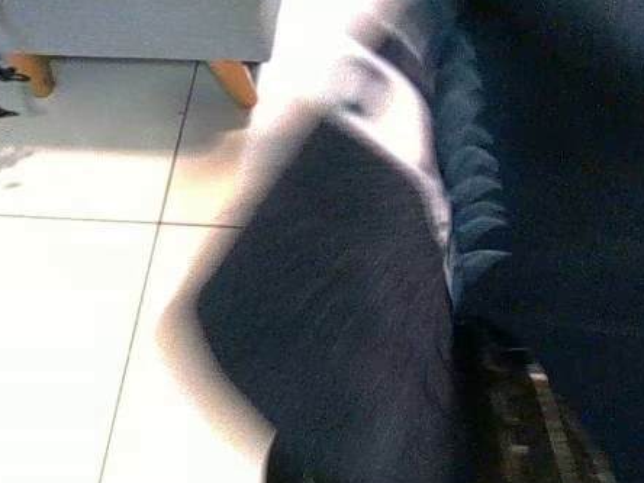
Query: Camera distance of the spot at pixel column 9, row 71?
Result: 30.2 inches.
Query: Work out how far the spot at pixel column 168, row 238 is from the camera's viewpoint.
Result: 33.7 inches.
Query: Find the distance between the spot at pixel column 77, row 344 and the camera.
Result: 31.7 inches.
